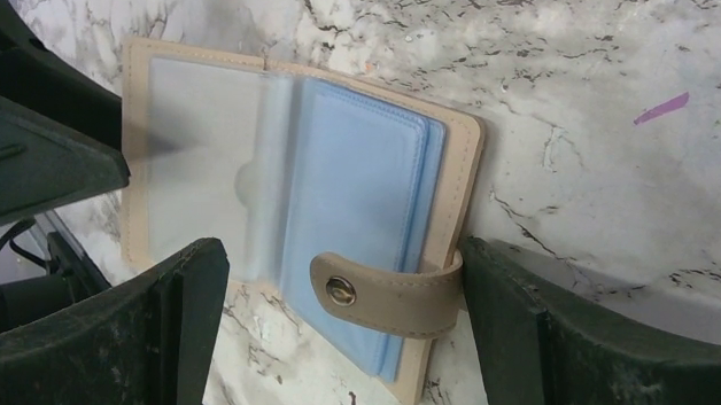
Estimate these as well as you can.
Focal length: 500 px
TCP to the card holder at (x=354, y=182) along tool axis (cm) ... 3
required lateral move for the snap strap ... right
